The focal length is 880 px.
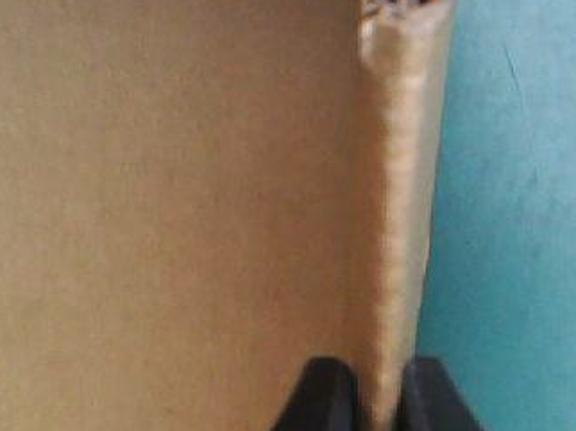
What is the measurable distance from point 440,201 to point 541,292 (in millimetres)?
35

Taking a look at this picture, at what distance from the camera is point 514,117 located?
22.5cm

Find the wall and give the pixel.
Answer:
(396, 253)

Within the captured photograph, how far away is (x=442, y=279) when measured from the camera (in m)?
0.23

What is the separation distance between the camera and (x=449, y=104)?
0.23 metres

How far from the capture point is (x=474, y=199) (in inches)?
8.97

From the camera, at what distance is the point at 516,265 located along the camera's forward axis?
0.23m

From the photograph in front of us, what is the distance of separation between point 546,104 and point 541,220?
3.0 centimetres

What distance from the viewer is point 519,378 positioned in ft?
0.75

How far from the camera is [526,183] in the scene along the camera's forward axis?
8.88 inches

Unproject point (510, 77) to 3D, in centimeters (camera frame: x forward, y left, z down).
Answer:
(22.5, -5.8, -3.6)

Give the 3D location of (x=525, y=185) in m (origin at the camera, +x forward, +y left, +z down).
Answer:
(0.226, -0.062, -0.008)

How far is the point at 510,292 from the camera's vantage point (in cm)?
22.8

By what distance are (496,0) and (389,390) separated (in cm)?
14.6
